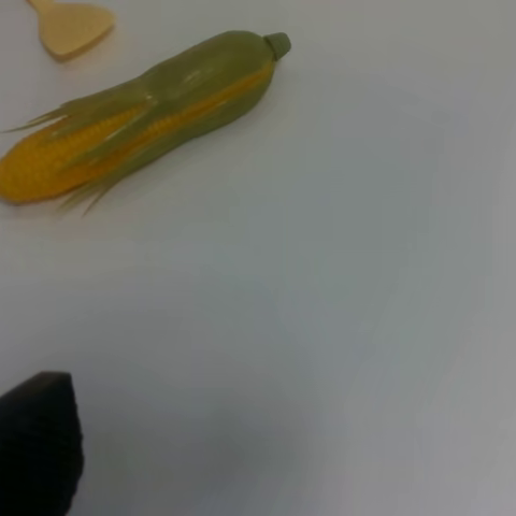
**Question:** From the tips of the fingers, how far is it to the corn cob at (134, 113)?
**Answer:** ~12.8 in

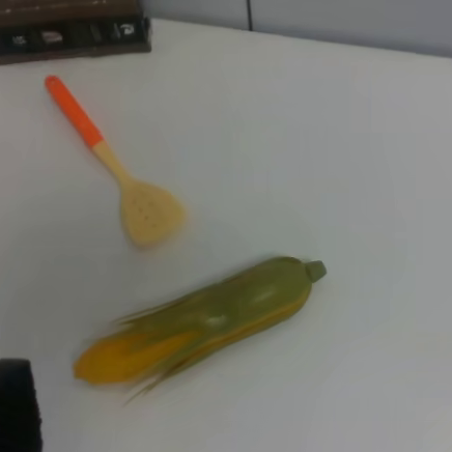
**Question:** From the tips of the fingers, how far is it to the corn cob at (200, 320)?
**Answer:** ~13.9 in

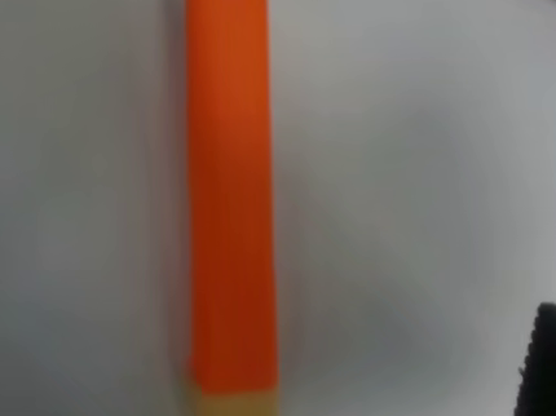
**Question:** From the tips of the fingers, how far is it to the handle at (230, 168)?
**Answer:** ~1.3 in

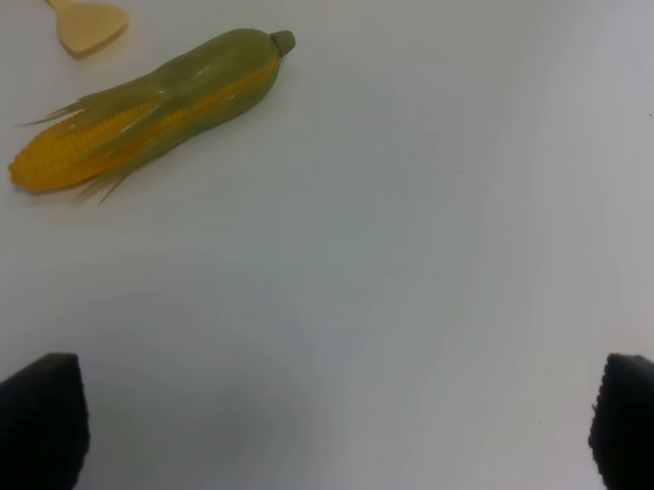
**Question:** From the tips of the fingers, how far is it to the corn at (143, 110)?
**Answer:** ~12.7 in

